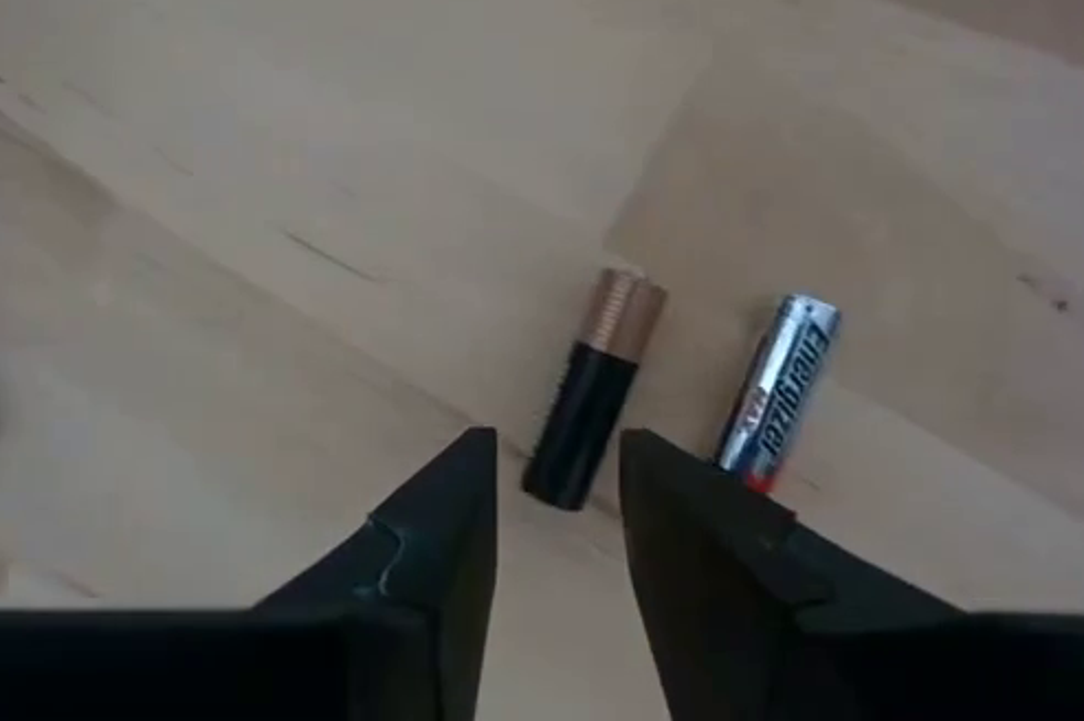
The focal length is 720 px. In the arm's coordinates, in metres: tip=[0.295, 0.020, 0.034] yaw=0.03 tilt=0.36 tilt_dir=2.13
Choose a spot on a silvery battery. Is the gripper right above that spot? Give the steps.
Silvery battery: pixel (794, 348)
Spot straight below the gripper: (574, 416)
Offset right in the picture ≈ 0.040 m
Offset up in the picture ≈ 0.014 m
Picture right, in the arm's axes = (cos(yaw), sin(yaw)) = (cos(0.03), sin(0.03)) = (1.000, 0.030)
Picture up, in the arm's axes = (-sin(yaw), cos(yaw)) = (-0.030, 1.000)
Move = offset right * picture right + offset up * picture up = 0.040 * (1.000, 0.030) + 0.014 * (-0.030, 1.000) = (0.040, 0.015) m
New position = tip + move = (0.295, 0.020) + (0.040, 0.015) = (0.335, 0.035) m
Length of the move = sqrt(0.040^2 + 0.015^2) = 0.043 m
Lined up (within 0.02 m)? 0.043 >= 0.02, so no
